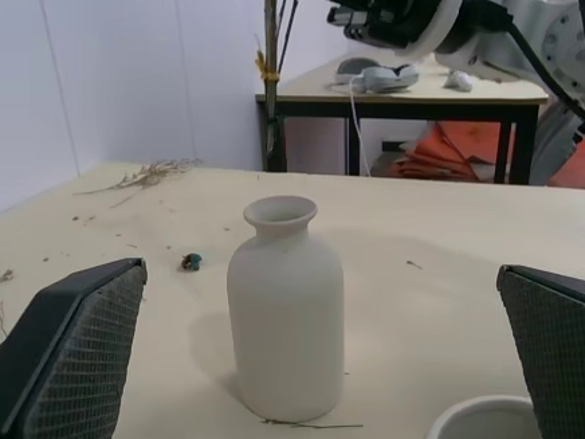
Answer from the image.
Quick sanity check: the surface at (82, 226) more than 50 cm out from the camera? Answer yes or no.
Yes
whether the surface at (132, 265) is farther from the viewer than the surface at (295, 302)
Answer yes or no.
No
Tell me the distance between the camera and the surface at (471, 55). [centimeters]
35.6 cm
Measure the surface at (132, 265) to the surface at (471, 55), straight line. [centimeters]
32.0 cm
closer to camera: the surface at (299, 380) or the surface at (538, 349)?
The surface at (538, 349)
